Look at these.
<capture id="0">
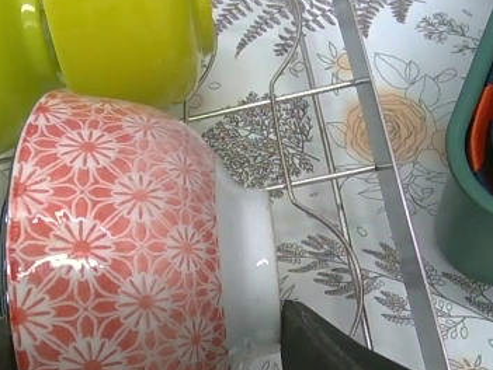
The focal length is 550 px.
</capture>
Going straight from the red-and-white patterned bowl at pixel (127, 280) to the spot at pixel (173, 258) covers 11 millimetres.
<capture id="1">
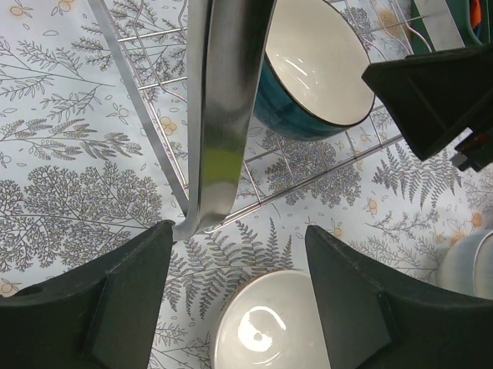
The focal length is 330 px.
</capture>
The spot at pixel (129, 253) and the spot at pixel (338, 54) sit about 242 millimetres from each other.
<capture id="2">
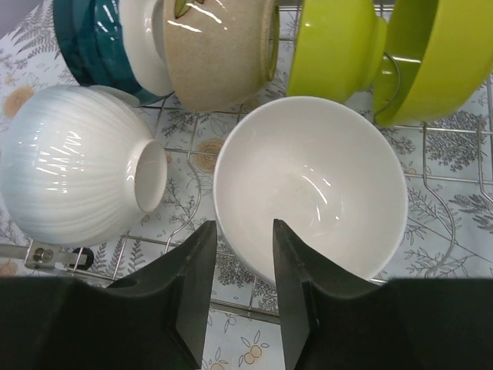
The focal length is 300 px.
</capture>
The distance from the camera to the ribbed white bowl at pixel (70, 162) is 173 millimetres.
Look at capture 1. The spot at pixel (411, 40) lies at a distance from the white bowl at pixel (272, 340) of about 428 millimetres.
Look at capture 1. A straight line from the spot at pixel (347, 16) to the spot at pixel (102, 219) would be 374 millimetres long.
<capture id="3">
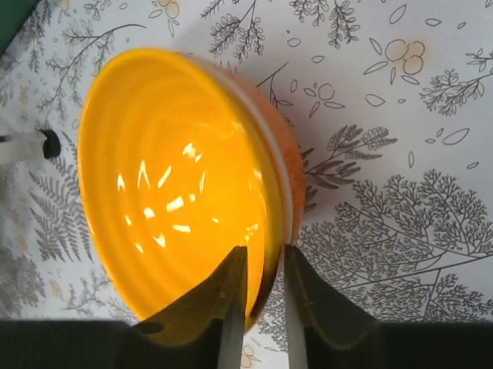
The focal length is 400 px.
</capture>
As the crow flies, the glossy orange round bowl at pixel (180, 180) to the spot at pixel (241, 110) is 82 millimetres.
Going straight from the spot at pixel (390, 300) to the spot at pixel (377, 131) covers 88 millimetres.
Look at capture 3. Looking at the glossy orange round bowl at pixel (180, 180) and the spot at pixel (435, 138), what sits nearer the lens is the spot at pixel (435, 138).
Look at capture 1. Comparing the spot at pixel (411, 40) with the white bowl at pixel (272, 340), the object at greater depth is the spot at pixel (411, 40).
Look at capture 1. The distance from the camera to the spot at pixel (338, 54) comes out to 274 millimetres.
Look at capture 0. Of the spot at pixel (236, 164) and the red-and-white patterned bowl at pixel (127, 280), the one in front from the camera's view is the red-and-white patterned bowl at pixel (127, 280).
